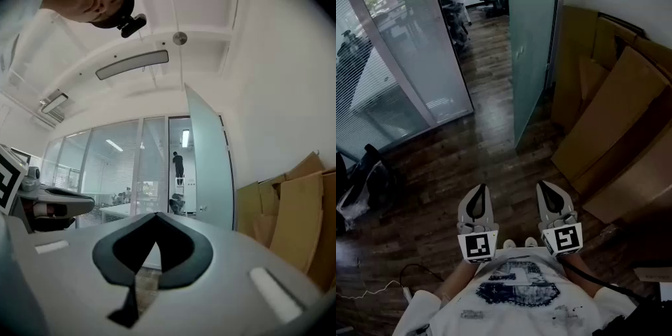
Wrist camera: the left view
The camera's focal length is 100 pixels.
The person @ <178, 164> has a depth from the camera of 1.31 meters.
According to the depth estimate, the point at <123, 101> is 1.61 meters from the camera.
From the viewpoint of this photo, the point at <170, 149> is 1.36 meters away.
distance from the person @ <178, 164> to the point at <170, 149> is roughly 0.24 meters
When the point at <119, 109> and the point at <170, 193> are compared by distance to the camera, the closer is the point at <170, 193>.
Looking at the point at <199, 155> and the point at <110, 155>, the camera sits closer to the point at <199, 155>.
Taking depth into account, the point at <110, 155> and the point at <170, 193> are 1.08 meters apart.
